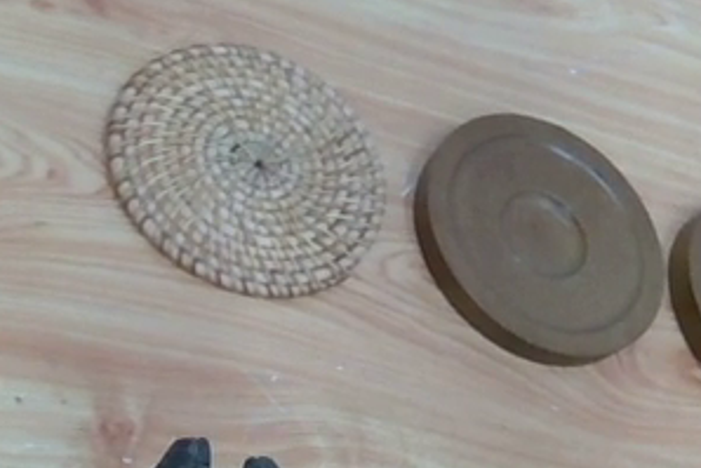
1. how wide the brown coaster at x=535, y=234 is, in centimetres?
10.6 centimetres
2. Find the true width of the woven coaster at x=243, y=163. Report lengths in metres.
0.105 metres
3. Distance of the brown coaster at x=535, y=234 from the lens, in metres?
0.366 metres
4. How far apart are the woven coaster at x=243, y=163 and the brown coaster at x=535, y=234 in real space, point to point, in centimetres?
12.2 centimetres
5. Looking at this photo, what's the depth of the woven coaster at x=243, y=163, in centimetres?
33.8 centimetres
